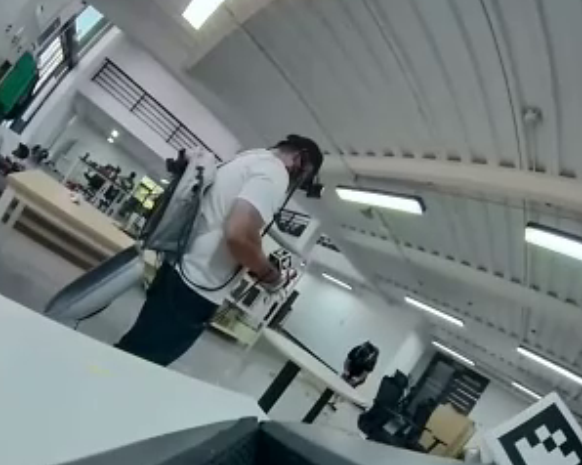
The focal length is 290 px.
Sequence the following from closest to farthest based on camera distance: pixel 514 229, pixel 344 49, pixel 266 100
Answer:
pixel 344 49
pixel 514 229
pixel 266 100

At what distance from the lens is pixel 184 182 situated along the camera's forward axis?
97.1 centimetres

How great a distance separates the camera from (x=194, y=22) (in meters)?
2.27

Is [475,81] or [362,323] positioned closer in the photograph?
[475,81]

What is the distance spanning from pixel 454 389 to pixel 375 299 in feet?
7.65

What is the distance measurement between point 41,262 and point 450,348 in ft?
19.11

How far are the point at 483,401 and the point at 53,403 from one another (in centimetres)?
614.9

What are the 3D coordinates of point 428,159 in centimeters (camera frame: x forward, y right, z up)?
(274.6, 131.4, 71.6)

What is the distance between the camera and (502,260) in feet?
10.62

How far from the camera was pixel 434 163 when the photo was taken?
8.797ft

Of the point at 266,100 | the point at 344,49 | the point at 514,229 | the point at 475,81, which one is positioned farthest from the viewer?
the point at 266,100

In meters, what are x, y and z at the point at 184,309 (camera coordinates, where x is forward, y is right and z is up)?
(0.967, -0.375, -0.269)

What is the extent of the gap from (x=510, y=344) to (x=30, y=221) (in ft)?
22.17

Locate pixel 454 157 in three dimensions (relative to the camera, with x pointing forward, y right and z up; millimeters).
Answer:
(2528, 1459, 696)

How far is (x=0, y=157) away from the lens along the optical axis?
231.6 cm

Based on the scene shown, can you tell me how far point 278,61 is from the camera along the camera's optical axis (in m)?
2.80

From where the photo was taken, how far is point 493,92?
177.2 cm

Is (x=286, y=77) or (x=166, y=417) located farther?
(x=286, y=77)

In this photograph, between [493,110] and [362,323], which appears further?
[362,323]

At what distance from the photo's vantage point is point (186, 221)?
971 millimetres

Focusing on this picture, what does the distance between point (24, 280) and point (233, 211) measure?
1.90 metres

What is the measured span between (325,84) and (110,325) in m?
2.90

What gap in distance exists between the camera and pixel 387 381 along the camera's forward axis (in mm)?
3148
